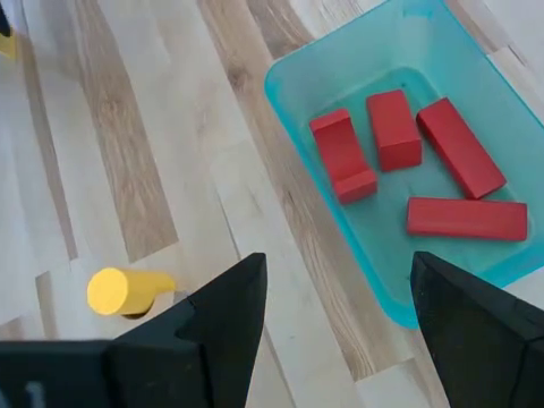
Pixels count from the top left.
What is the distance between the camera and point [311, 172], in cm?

22.4

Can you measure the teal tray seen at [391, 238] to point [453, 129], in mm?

89

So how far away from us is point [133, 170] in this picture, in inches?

13.1

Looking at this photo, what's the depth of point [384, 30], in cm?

25.0

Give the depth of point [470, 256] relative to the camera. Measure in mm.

239

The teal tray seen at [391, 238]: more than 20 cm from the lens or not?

yes

